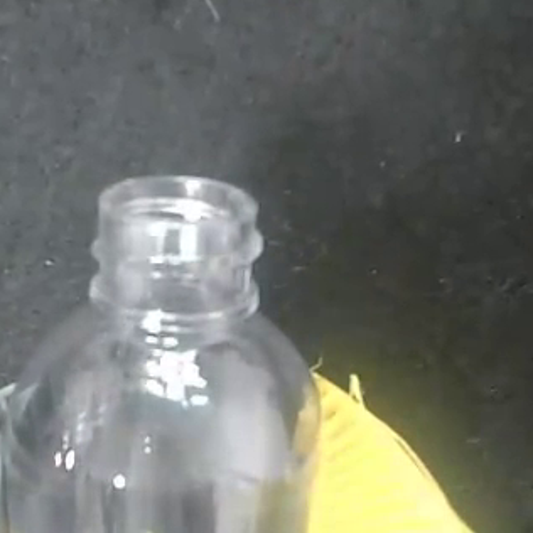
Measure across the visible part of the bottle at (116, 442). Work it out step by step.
Real span: about 4.3 cm
Endpoints: (5, 442), (314, 442)
Apparent span = 314 - 5 = 309 px
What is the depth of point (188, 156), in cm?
13.0
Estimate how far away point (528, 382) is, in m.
0.143
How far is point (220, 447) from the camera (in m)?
0.098
